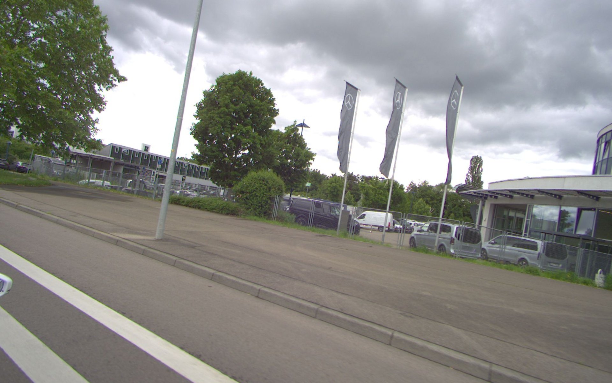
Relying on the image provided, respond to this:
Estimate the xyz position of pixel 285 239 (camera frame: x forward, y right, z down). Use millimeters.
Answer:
(11251, -779, 1360)

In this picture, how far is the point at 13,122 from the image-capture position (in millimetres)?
25932

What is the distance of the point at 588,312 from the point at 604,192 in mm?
15650

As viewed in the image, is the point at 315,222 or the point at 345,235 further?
the point at 315,222

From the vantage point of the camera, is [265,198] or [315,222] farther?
[265,198]

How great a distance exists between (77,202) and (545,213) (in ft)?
95.0

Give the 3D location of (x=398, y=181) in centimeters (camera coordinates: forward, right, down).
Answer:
(5989, 1734, -342)

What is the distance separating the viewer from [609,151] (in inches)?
1132

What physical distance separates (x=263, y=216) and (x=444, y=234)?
10.2 m

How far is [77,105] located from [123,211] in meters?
16.0

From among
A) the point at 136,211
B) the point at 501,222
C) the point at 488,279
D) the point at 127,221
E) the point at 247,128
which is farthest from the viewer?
the point at 501,222

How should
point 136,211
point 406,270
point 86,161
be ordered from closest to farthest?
1. point 406,270
2. point 136,211
3. point 86,161

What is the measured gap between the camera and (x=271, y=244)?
943 cm

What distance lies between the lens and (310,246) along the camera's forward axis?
10.3 metres

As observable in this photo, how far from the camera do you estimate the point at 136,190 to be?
2595 centimetres

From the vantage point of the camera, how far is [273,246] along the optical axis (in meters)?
8.94

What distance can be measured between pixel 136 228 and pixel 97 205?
21.0 feet

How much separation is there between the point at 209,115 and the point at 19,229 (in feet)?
49.3

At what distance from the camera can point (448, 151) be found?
1353cm

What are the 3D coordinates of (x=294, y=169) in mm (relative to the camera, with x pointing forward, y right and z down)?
(28233, -1155, -2632)

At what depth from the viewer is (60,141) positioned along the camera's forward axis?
22.3m

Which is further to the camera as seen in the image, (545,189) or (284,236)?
(545,189)

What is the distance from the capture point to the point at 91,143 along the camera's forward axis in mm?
25013
